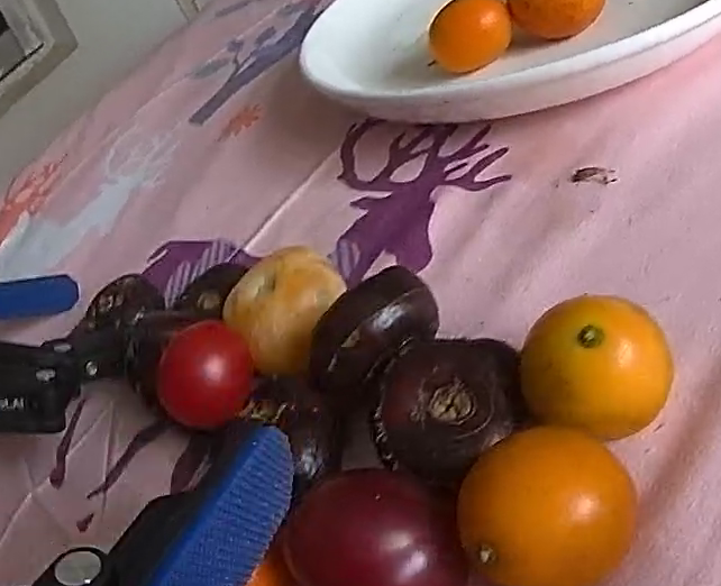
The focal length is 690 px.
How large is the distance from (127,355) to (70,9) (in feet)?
4.532

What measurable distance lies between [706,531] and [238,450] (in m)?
0.100

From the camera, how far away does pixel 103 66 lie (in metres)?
1.421

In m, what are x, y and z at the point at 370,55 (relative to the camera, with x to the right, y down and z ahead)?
(0.001, -0.130, 0.369)

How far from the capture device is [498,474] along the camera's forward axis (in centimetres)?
13.3

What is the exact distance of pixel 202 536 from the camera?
9.3 cm

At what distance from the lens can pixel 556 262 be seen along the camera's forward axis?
0.215 m

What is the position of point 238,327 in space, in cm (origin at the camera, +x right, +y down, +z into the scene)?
(-3.9, 1.1, 22.0)

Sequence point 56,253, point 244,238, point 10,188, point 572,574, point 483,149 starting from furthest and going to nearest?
point 10,188, point 56,253, point 244,238, point 483,149, point 572,574

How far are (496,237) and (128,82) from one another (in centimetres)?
46.5

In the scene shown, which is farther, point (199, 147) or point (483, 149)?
point (199, 147)

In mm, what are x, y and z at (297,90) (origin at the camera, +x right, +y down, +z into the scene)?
(-42, -119, 405)

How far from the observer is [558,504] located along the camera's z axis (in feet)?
0.408

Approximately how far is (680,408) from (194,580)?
0.408 feet

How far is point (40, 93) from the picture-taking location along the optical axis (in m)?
1.325

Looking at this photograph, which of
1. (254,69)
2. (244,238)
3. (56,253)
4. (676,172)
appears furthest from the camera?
(254,69)

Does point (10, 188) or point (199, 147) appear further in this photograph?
point (10, 188)

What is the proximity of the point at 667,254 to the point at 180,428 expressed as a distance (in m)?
0.177

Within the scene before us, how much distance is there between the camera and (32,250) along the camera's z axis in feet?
1.414

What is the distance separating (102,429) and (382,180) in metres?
0.158

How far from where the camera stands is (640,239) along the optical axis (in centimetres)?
20.4

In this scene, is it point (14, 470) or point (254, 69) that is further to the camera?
point (254, 69)

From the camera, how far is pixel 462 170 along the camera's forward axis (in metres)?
0.271
